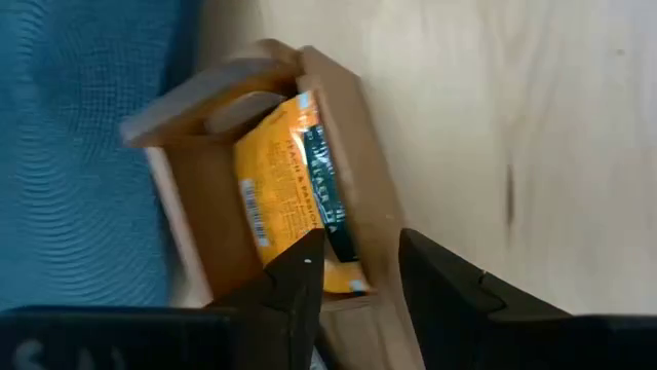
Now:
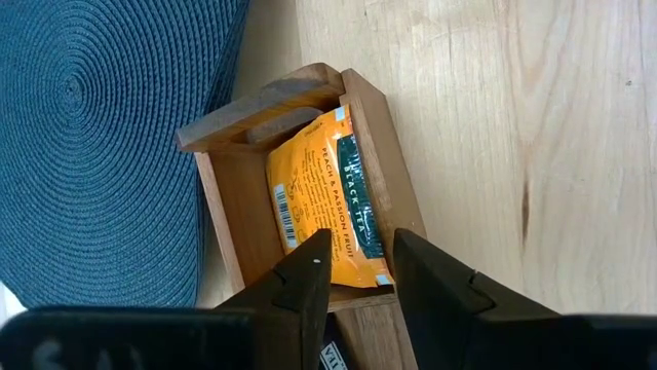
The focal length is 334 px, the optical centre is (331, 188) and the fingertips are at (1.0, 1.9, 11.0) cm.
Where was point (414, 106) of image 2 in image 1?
[387, 88]
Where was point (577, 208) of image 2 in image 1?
[566, 194]
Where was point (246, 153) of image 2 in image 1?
[208, 146]
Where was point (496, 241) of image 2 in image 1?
[480, 233]
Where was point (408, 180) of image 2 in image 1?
[383, 171]
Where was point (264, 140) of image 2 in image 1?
[226, 130]
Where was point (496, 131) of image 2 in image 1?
[477, 113]
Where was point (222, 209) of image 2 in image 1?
[181, 208]
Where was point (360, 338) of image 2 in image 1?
[341, 340]
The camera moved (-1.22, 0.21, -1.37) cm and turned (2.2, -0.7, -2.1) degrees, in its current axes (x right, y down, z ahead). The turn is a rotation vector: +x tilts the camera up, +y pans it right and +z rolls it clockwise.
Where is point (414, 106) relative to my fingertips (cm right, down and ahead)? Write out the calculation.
Same point in image 1: (387, 88)
Lens distortion: small
With the camera's turn undone = (387, 88) rotated by (-2.2, 0.7, 2.1) degrees = (394, 104)
Disparity in x = 394 - 414 = -20 px
Pixels from centre = 394 - 331 = 63 px
Depth = (focal length * move right - pixels from centre * move ahead) / disparity = (334 * (-1.22) - 63 * (-1.37)) / (-20) = (-407.48 - (-86.31)) / (-20) = -321.17 / (-20) = 16.1 cm
Right of the camera = (x - centre x) * depth / focal length = (414 - 331) * 16.1 / 334 = 4.0 cm
Down from the camera = (y - centre y) * depth / focal length = (106 - 188) * 16.1 / 334 = -4.0 cm
From the fingertips = (right, down, depth) - fingertips = (4.0, -4.0, 16.1) - (1.0, 1.9, 11.0) = (3.0, -5.9, 5.1) cm
Between the fingers? no
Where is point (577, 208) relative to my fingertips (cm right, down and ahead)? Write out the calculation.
Same point in image 1: (566, 194)
Lens distortion: small
With the camera's turn undone = (566, 194) rotated by (-2.2, 0.7, 2.1) degrees = (572, 216)
Disparity in y = 216 - 208 = 8 px, too small to triangulate
Depth ~ 13.2 cm
Right of the camera ~ 9.9 cm
Down from the camera ~ 0.8 cm
From the fingertips = (right, down, depth) - fingertips = (9.9, 0.8, 13.2) - (1.0, 1.9, 11.0) = (8.9, -1.1, 2.2) cm
Between the fingers? no
